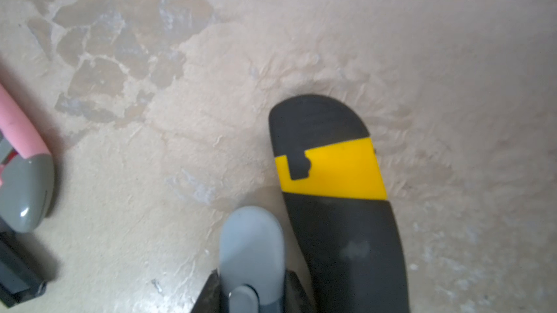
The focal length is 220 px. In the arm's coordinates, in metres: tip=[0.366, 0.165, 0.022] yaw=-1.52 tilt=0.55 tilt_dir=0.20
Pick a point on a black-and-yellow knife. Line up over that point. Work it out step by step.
Black-and-yellow knife: pixel (342, 208)
Spot straight below the gripper: (252, 290)
Offset right in the image ≈ 0.035 m
Offset up in the image ≈ 0.035 m
Image right, in the arm's axes = (cos(yaw), sin(yaw)) = (cos(-1.52), sin(-1.52)) = (0.051, -0.999)
Image up, in the arm's axes = (-sin(yaw), cos(yaw)) = (0.999, 0.051)
Move = offset right × image right + offset up × image up = 0.035 × (0.051, -0.999) + 0.035 × (0.999, 0.051) = (0.037, -0.033) m
Target = tip + move = (0.366, 0.165) + (0.037, -0.033) = (0.403, 0.132) m
Distance to move = √(0.037² + (-0.033)²) = 0.050 m
Lined up already (within 0.02 m)? 0.050 ≥ 0.02, so no
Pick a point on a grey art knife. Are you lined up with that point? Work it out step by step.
Grey art knife: pixel (251, 238)
Spot straight below the gripper: (252, 290)
Offset right in the image ≈ 0.000 m
Offset up in the image ≈ 0.023 m
Image right, in the arm's axes = (cos(yaw), sin(yaw)) = (cos(-1.52), sin(-1.52)) = (0.051, -0.999)
Image up, in the arm's axes = (-sin(yaw), cos(yaw)) = (0.999, 0.051)
Move = offset right × image right + offset up × image up = 0.000 × (0.051, -0.999) + 0.023 × (0.999, 0.051) = (0.023, 0.001) m
Target = tip + move = (0.366, 0.165) + (0.023, 0.001) = (0.389, 0.166) m
Distance to move = √(0.023² + 0.001²) = 0.023 m
Lined up (within 0.02 m)? 0.023 ≥ 0.02, so no
